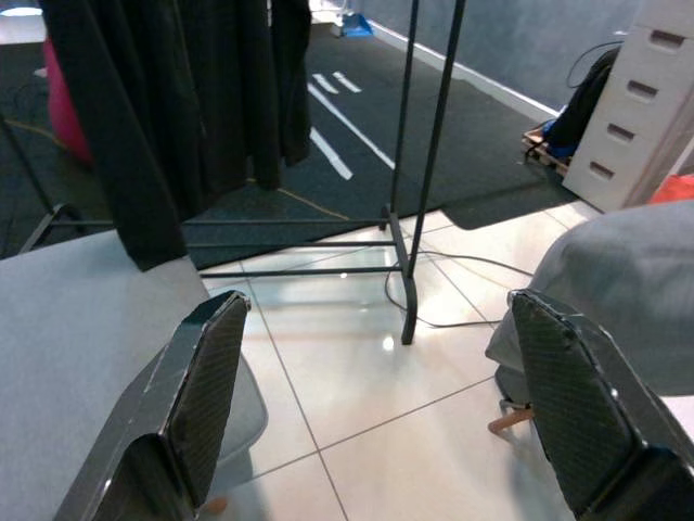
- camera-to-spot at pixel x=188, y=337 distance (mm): 86
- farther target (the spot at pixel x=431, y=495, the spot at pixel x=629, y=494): spot at pixel x=431, y=495
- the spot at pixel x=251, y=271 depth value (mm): 1219
